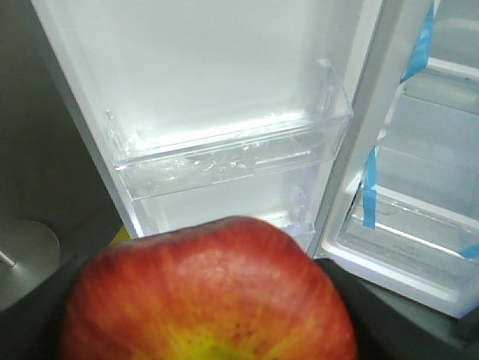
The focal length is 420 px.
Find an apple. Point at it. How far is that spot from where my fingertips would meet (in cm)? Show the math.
Where the fingertips would meet: at (208, 289), depth ≈ 12.0 cm
Apple: at (216, 310), depth ≈ 8.4 cm
Ahead = object depth - fingertip depth = 8.4 - 12.0 = -3.6 cm
Right of the fingertips ≈ 0.2 cm
Down from the fingertips ≈ -0.5 cm
Total distance = sqrt(ahead^2 + right^2 + down^2) = sqrt((-3.6)^2 + 0.2^2 + (-0.5)^2) = 3.6 cm
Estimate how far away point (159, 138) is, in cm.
55.5
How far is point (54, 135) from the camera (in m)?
1.557
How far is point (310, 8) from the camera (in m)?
0.448
